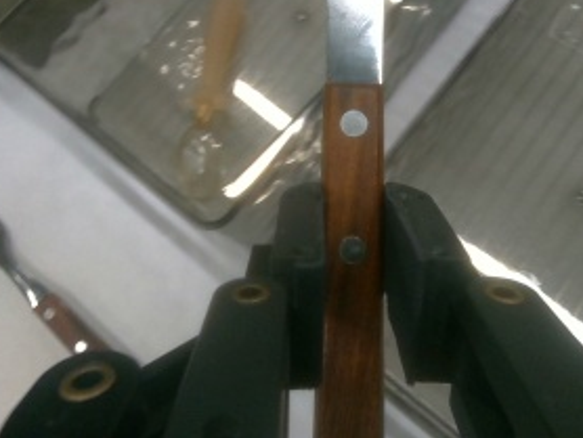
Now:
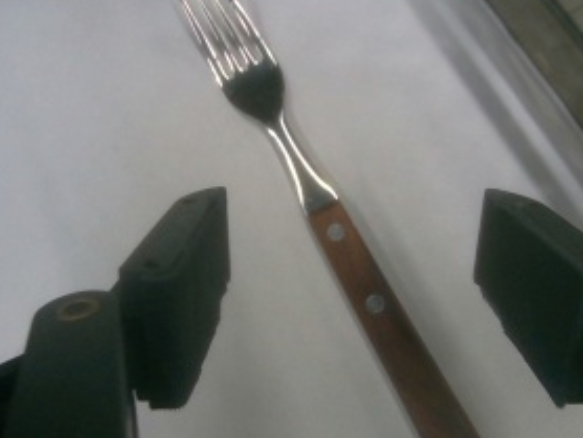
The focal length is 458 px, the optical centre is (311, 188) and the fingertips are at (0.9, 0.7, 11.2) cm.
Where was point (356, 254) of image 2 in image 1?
[65, 320]
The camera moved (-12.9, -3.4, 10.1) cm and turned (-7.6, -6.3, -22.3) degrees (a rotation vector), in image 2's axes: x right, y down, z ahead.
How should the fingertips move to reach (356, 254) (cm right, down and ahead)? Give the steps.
In image 1: (65, 320)
Lens distortion: small
Corrected for the turn = (65, 320) rotated by (7.6, 6.3, 22.3) degrees = (111, 167)
Disparity in x = 111 - 356 = -245 px
Pixels from centre = 111 - 311 = -200 px
Depth = (focal length * move right - pixels from centre * move ahead) / disparity = (458 * (-12.9) - (-200) * 10.1) / (-245) = (-5908.2 - (-2020)) / (-245) = -3888.2 / (-245) = 15.9 cm
Right of the camera = (x - centre x) * depth / focal length = (356 - 311) * 15.9 / 458 = 1.6 cm
Down from the camera = (y - centre y) * depth / focal length = (254 - 188) * 15.9 / 458 = 2.3 cm
From the fingertips = (right, down, depth) - fingertips = (1.6, 2.3, 15.9) - (0.9, 0.7, 11.2) = (0.7, 1.6, 4.7) cm
Between the fingers? no
